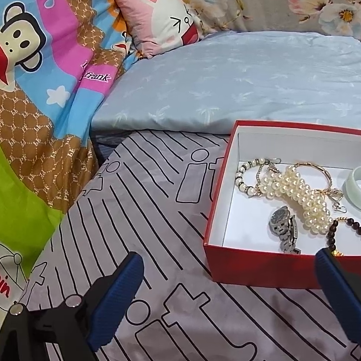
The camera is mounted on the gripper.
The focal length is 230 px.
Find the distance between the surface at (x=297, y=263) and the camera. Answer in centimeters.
13.8 cm
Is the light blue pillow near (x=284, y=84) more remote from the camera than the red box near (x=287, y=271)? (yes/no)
Yes
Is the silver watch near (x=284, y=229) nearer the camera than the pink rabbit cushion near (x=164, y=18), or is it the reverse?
The silver watch
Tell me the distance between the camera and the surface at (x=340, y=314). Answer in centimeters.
6.0 cm
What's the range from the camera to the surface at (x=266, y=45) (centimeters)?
72.6 cm
